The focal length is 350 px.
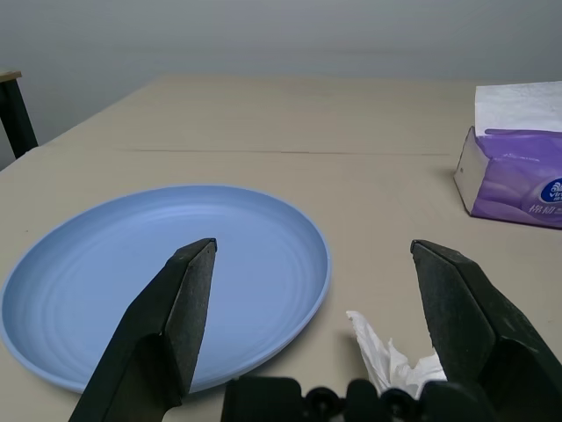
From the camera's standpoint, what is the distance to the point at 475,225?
30.6cm

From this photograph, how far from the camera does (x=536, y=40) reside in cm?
103.0

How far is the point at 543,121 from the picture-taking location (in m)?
0.306

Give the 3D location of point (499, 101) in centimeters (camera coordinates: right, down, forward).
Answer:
(20.1, -10.4, 31.5)

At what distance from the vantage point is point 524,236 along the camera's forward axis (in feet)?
0.952

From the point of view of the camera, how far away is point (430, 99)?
2.387ft

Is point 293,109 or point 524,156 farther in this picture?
point 293,109

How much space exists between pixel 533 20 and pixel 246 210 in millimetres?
1190

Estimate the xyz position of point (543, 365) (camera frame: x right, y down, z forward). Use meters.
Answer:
(0.050, 0.029, 0.065)

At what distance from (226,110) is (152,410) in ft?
1.997

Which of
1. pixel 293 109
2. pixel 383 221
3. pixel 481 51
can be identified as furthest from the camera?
pixel 481 51

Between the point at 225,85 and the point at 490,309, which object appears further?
the point at 225,85

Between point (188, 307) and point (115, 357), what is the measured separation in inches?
1.00

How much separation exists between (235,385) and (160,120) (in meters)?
0.579

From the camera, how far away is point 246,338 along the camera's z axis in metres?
0.189

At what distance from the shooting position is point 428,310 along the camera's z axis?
106 mm

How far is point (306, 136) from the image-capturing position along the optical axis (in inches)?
20.09

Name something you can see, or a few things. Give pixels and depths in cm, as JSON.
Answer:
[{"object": "tissue", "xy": [395, 365], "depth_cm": 16.1}]
